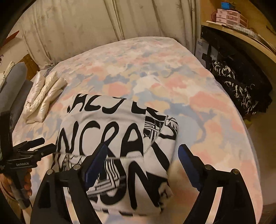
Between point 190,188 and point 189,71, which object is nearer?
point 190,188

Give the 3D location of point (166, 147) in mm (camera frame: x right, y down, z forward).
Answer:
(61, 68, 237)

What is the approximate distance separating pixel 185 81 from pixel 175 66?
4.80 inches

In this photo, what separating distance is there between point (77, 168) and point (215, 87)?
18.36 inches

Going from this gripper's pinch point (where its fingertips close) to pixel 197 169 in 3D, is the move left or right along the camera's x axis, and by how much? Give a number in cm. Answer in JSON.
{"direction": "right", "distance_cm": 4.4}

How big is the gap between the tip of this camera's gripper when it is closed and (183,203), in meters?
0.188

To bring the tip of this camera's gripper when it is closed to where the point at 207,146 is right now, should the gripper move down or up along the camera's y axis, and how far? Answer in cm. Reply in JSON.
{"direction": "down", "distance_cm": 3.7}

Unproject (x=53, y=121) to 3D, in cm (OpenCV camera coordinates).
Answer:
(-39.5, 1.2, 36.1)

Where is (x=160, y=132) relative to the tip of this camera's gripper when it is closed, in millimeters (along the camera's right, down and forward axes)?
(49, 0, 128)

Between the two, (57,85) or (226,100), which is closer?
(226,100)

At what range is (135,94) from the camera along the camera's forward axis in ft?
1.212

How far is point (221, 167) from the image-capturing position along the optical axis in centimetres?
19.0

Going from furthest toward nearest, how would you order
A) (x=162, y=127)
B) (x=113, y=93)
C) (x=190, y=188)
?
(x=113, y=93)
(x=162, y=127)
(x=190, y=188)

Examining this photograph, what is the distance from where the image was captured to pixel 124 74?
1.505ft

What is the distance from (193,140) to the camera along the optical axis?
247 mm

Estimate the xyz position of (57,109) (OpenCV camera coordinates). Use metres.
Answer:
(-0.405, -0.043, 0.397)

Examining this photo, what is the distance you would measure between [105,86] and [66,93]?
9.63 inches

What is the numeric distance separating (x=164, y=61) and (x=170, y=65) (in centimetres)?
4.9

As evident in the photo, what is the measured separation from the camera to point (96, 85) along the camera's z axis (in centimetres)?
44.3

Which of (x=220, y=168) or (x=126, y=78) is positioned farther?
(x=126, y=78)

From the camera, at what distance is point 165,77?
40.2 centimetres

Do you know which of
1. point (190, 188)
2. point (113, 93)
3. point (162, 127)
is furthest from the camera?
point (113, 93)

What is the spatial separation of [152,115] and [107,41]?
1379 millimetres

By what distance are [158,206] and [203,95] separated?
35.6cm

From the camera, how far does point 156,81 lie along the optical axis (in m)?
0.395

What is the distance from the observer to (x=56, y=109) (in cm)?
39.8

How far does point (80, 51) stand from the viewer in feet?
3.705
